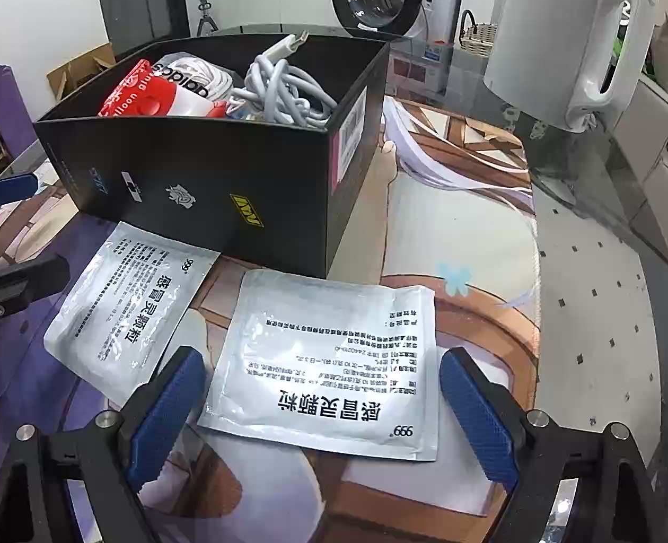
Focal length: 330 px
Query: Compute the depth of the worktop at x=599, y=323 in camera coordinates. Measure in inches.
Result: Estimated at 24 inches.
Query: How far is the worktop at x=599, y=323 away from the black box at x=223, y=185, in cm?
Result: Looks like 90 centimetres.
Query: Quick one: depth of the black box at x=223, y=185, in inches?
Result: It's 4 inches away.
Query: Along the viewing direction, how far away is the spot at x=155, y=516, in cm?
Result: Close to 8 centimetres.
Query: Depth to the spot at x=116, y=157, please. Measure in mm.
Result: That's 114 millimetres.
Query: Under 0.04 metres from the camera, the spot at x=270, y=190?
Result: no
